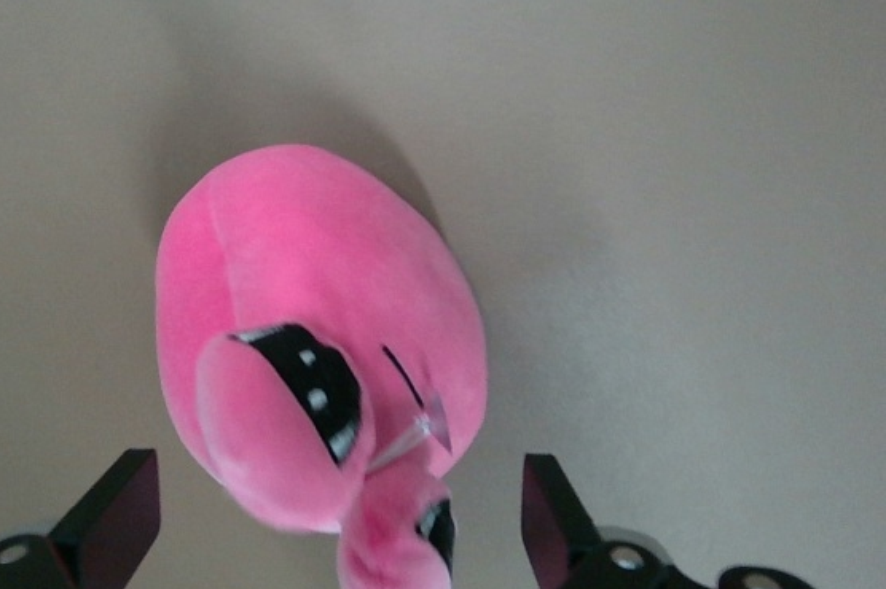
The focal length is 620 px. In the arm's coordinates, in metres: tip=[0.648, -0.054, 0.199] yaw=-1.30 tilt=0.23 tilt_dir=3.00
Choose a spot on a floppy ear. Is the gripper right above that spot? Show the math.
Floppy ear: at (392, 586)
Going straight down, the gripper lands at: (348, 464)
Error right in the picture ≈ 0.012 m
Error up in the picture ≈ -0.042 m
Picture right, in the arm's axes = (cos(yaw), sin(yaw)) = (cos(-1.30), sin(-1.30)) = (0.267, -0.964)
Picture up, in the arm's axes = (-sin(yaw), cos(yaw)) = (0.964, 0.267)
Move = error right · picture right + error up · picture up = 0.012 · (0.267, -0.964) + (-0.042) · (0.964, 0.267) = (-0.037, -0.023) m
New position = tip + move = (0.648, -0.054) + (-0.037, -0.023) = (0.611, -0.077) m
Length of the move = √((-0.037)² + (-0.023)²) = 0.044 m
Lined up (within 0.02 m)? 0.044 ≥ 0.02, so no
